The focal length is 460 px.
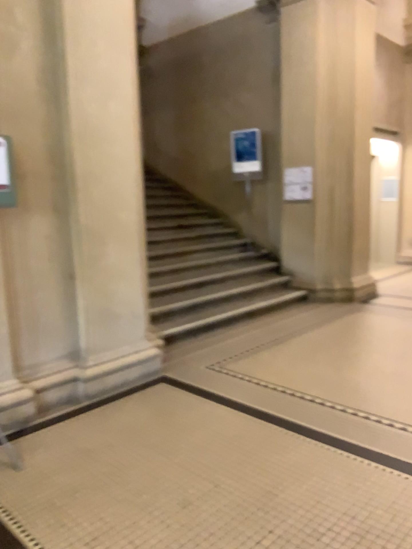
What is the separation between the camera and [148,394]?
3.46 meters

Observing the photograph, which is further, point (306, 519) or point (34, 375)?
point (34, 375)

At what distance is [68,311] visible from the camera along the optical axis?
11.3 ft

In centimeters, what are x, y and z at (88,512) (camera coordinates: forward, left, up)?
(215, 55, -111)

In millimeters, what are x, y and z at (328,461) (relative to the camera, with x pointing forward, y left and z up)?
(2518, -660, -1024)

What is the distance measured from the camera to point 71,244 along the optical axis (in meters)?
3.38

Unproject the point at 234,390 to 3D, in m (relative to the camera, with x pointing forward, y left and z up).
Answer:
(3.49, -0.20, -0.89)

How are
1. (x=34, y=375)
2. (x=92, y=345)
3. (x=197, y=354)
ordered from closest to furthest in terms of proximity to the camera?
1. (x=34, y=375)
2. (x=92, y=345)
3. (x=197, y=354)

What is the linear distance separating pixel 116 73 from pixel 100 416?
2467 millimetres

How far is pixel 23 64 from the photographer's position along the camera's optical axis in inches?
118

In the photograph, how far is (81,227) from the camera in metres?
3.34

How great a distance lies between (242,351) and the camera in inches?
172

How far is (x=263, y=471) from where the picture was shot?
7.97ft

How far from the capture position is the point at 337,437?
276 centimetres

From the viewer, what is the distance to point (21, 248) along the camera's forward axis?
10.2ft

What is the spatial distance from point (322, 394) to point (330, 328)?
174cm

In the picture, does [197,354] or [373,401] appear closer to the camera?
[373,401]

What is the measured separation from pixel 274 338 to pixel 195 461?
2318 millimetres

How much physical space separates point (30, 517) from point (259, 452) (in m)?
1.22

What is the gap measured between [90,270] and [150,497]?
5.62ft

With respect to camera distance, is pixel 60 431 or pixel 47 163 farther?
pixel 47 163

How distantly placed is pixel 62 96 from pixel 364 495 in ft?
10.0

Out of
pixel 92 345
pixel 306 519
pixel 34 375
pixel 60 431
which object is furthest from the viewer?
pixel 92 345
